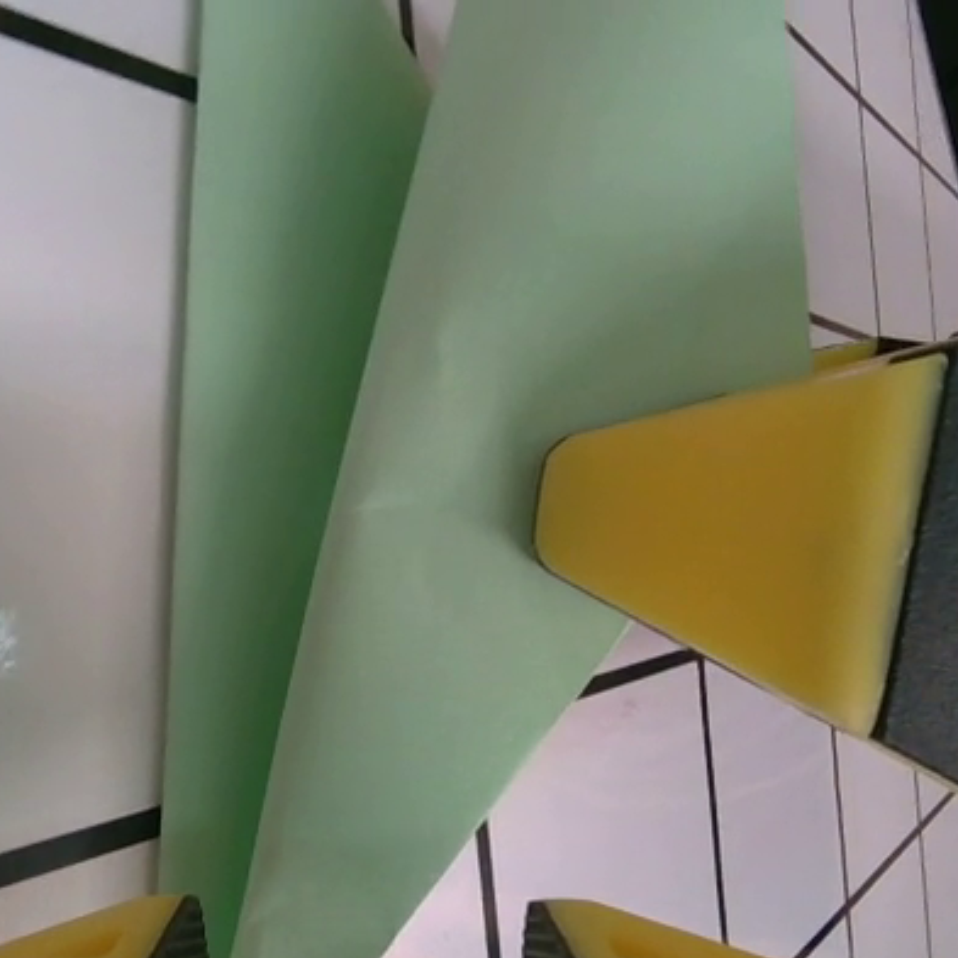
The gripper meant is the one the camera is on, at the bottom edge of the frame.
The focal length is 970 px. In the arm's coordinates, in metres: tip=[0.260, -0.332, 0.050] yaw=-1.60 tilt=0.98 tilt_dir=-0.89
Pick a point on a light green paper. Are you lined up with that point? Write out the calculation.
Light green paper: pixel (537, 293)
Spot straight below the gripper: (120, 886)
Error right in the picture ≈ 0.033 m
Error up in the picture ≈ 0.077 m
Picture right, in the arm's axes = (cos(yaw), sin(yaw)) = (cos(-1.60), sin(-1.60)) = (-0.029, -1.000)
Picture up, in the arm's axes = (-sin(yaw), cos(yaw)) = (1.000, -0.029)
Move = error right × picture right + error up × picture up = 0.033 × (-0.029, -1.000) + 0.077 × (1.000, -0.029) = (0.076, -0.035) m
New position = tip + move = (0.260, -0.332) + (0.076, -0.035) = (0.336, -0.367) m
Distance to move = √(0.076² + (-0.035)²) = 0.084 m
Lined up (within 0.02 m)? 0.084 ≥ 0.02, so no
